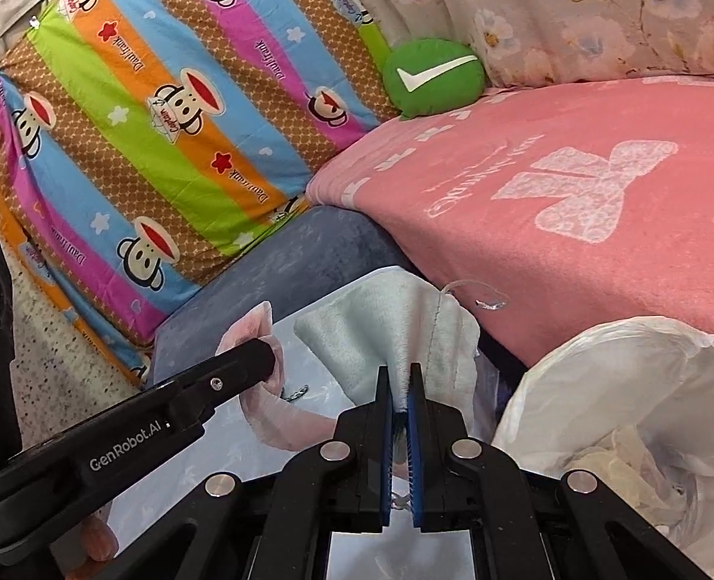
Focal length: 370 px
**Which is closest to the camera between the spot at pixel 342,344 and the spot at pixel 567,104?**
The spot at pixel 342,344

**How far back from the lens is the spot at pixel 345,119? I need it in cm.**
114.9 centimetres

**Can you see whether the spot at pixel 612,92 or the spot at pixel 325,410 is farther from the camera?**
The spot at pixel 612,92

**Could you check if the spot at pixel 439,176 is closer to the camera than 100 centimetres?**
Yes

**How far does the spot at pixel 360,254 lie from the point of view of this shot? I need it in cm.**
88.4 centimetres

